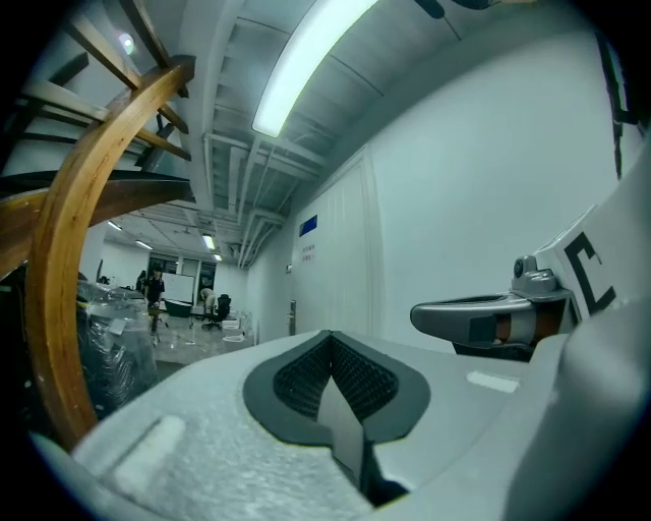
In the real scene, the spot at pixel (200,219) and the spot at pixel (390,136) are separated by 3.52 metres, point to point.
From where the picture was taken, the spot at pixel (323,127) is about 1.05 metres away.
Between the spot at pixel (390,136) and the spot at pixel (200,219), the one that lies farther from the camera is the spot at pixel (200,219).
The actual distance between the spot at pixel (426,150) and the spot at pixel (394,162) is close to 0.17 metres.
